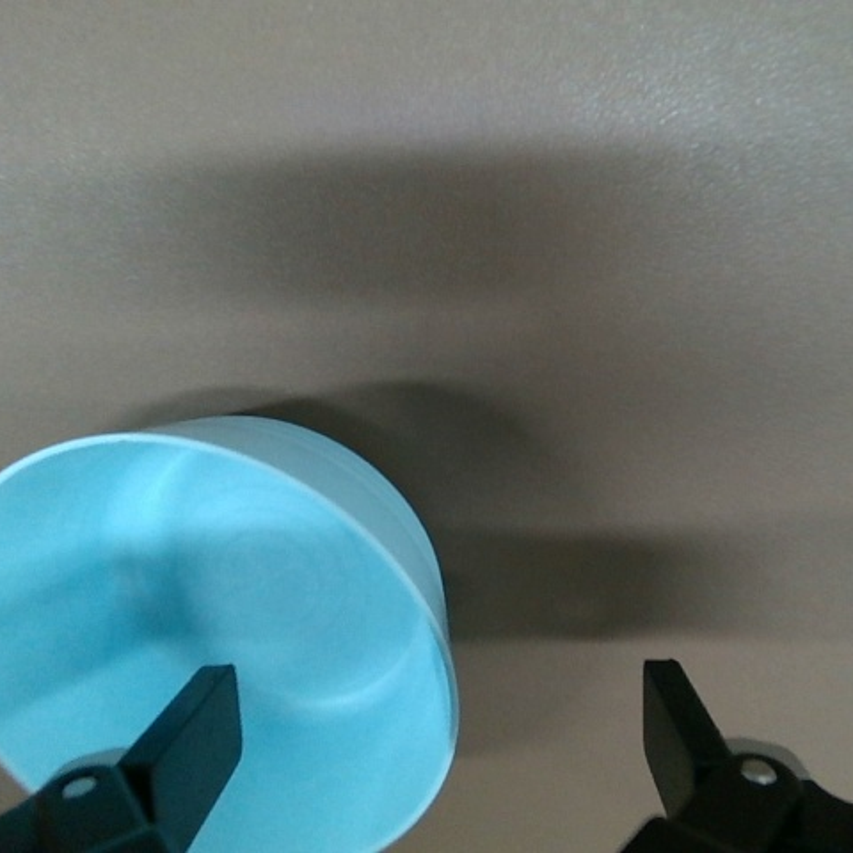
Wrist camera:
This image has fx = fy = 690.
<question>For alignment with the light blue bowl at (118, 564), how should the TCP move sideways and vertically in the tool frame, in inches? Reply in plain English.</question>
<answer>3.6 in to the left and 0.7 in up.</answer>
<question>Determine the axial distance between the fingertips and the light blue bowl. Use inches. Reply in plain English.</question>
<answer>1.2 in.</answer>
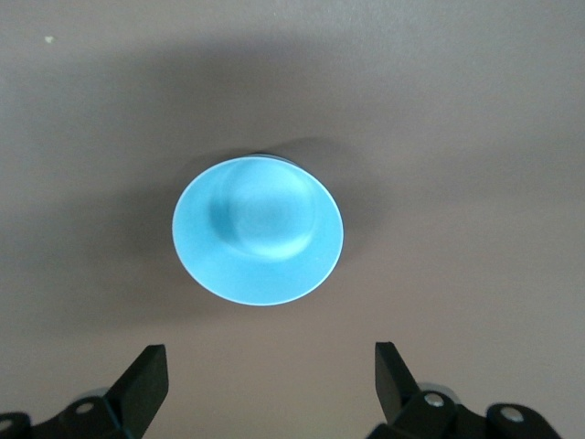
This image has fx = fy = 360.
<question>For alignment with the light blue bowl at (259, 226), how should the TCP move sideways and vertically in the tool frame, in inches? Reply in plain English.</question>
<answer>0.7 in to the left and 1.6 in up.</answer>
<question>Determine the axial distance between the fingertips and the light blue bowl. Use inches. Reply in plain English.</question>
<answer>5.5 in.</answer>
